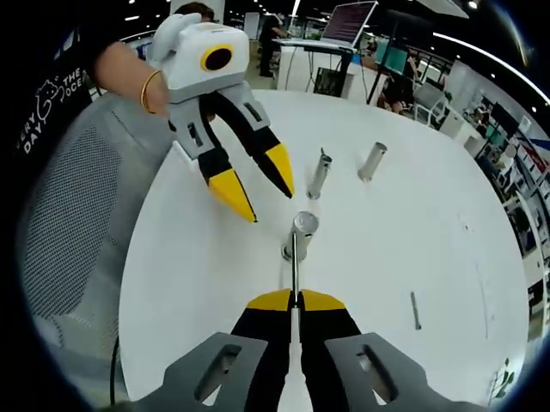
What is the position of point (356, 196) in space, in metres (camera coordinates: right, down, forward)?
(0.098, -0.019, 0.245)

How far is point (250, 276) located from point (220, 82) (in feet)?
0.61

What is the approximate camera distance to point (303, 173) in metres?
0.26

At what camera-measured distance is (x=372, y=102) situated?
1658 millimetres

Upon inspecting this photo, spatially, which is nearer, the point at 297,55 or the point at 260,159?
the point at 260,159

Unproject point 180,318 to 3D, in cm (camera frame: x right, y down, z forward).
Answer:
(-10.4, 10.7, 13.1)

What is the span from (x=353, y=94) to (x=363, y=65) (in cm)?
38.9

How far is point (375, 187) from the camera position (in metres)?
0.26

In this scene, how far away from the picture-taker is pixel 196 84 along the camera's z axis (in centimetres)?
10.9

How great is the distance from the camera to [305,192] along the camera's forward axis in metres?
0.24

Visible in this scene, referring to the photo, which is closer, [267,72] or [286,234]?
[286,234]

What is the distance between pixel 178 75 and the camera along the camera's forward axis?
89 mm

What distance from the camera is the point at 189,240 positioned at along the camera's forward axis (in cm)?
17.9

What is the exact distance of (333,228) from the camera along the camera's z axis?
21.0 cm

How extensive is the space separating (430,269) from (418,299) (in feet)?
0.18

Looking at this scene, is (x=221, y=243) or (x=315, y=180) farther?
(x=315, y=180)

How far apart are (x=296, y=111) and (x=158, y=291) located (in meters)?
0.42
